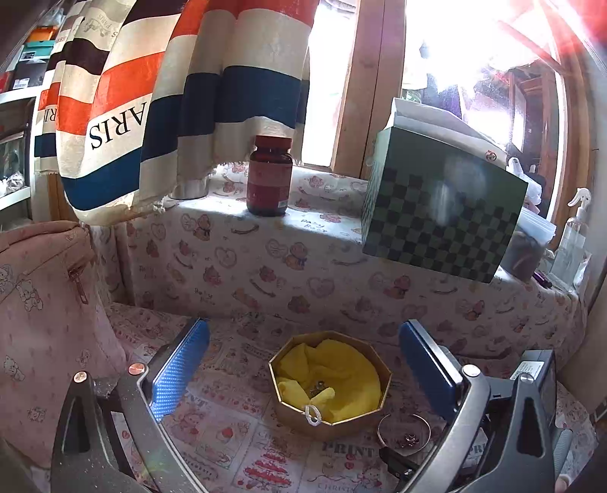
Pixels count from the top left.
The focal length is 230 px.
- need distance the striped curtain at (x=159, y=95) to the green checkered box at (x=436, y=224)
Answer in inches.
- 12.5 inches
- Can I get the width of the red jar at (x=269, y=176)? Answer in inches.
- 2.1 inches
- Guess how far the red jar at (x=269, y=176) is from the lens. Answer in inches.
- 10.7 inches
- i need the depth for the striped curtain at (x=159, y=95)
Answer in inches.
- 6.6 inches
